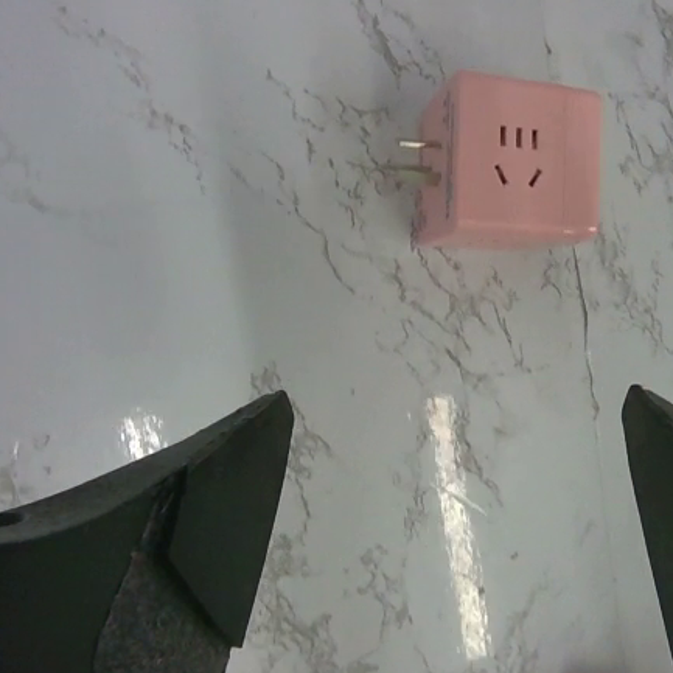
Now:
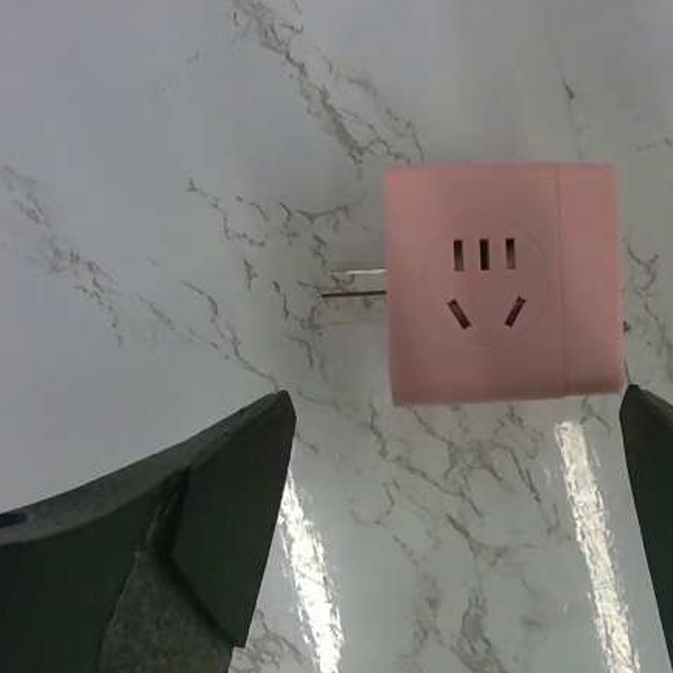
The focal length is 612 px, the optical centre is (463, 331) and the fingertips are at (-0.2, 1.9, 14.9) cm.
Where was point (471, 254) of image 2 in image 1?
[511, 136]
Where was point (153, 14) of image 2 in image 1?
out of view
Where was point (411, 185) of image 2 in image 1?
[475, 83]
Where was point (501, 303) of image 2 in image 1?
[527, 171]
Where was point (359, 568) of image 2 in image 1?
[381, 385]
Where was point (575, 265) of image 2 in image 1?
[573, 152]
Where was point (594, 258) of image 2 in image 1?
[584, 150]
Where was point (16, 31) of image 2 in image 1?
out of view
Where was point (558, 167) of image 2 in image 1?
[566, 89]
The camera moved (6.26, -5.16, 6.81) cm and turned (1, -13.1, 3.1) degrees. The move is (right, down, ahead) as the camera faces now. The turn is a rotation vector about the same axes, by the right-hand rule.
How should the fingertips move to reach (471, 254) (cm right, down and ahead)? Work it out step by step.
In image 1: (511, 136)
Lens distortion: small
Without the rotation = (511, 136) rotated by (-1, 13.1, -3.1) degrees = (645, 133)
Disparity in x = 645 − 471 = 174 px
Pixels from centre = 645 − 463 = 182 px
Depth = (focal length × move right − pixels from centre × move ahead) / disparity = (612 × 6.26 − 182 × 6.81) / 174 = (3831.12 − 1239.42) / 174 = 2591.7 / 174 = 14.9 cm
Right of the camera = (x − centre x) × depth / focal length = (471 − 463) × 14.9 / 612 = 0.2 cm
Down from the camera = (y − centre y) × depth / focal length = (254 − 331) × 14.9 / 612 = -1.9 cm
Offset = (right, down, depth) − fingertips = (0.2, -1.9, 14.9) − (-0.2, 1.9, 14.9) = (0.4, -3.8, 0.0) cm
Between the fingers? no
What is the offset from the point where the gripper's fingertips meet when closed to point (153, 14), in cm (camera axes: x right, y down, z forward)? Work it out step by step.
In image 1: out of view, so can't triangulate
Estimated depth ≈ 19.7 cm
Right of the camera ≈ -10.1 cm
Down from the camera ≈ -10.4 cm
Offset = (right, down, depth) − fingertips = (-10.1, -10.4, 19.7) − (-0.2, 1.9, 14.9) = (-9.9, -12.3, 4.8) cm
Between the fingers? no
